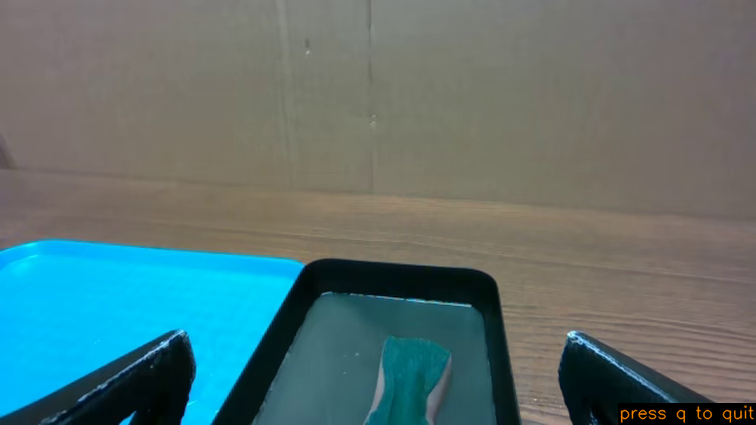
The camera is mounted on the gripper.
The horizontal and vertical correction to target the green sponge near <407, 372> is 2.4 centimeters right and 15.3 centimeters down.
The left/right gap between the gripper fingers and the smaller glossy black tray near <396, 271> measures 2.0 centimeters right.
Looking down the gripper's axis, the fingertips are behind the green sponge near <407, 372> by 13.4 centimeters.
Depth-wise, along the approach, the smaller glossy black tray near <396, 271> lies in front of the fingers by 25.5 centimeters.
